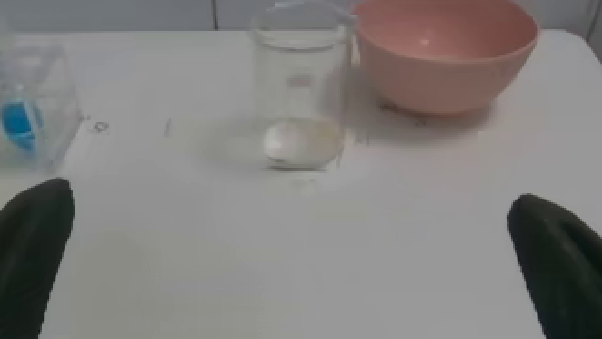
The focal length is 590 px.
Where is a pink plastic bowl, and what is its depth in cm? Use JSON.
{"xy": [446, 35], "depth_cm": 54.9}
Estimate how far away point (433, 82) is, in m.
0.454
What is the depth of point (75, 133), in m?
0.526
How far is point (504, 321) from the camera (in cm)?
35.6
